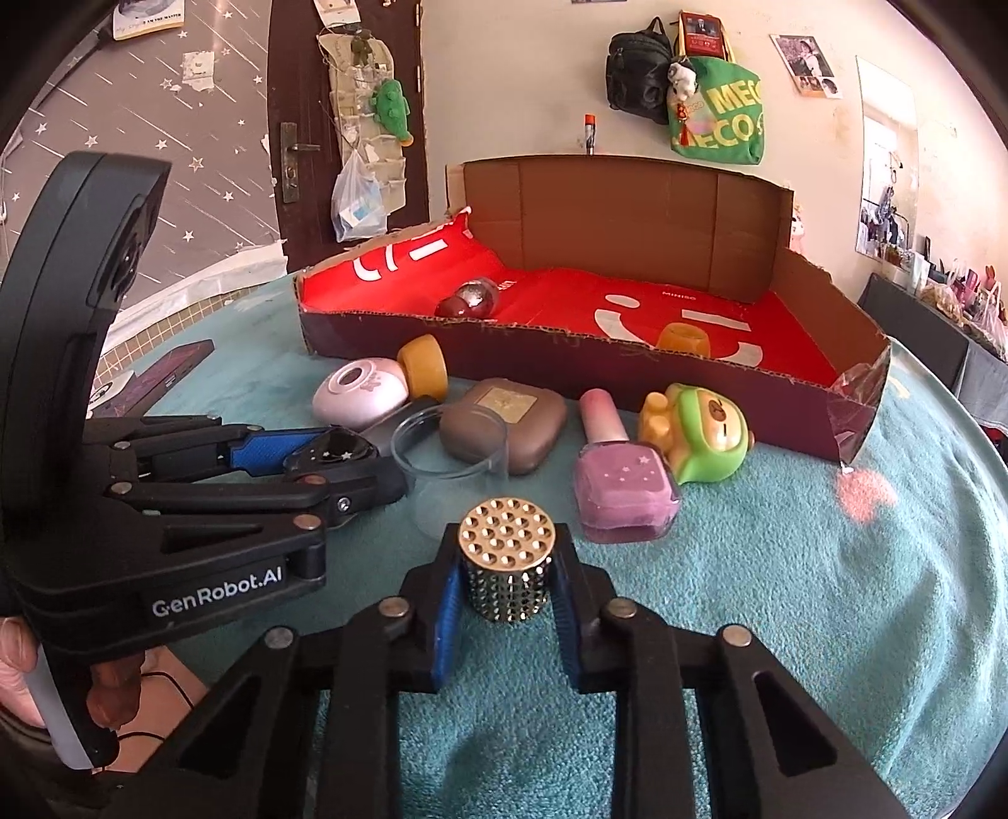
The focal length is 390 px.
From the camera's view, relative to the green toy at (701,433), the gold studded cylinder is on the left.
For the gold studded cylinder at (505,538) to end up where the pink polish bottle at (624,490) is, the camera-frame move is 0.04 metres right, 0.01 metres up and 0.03 metres forward.
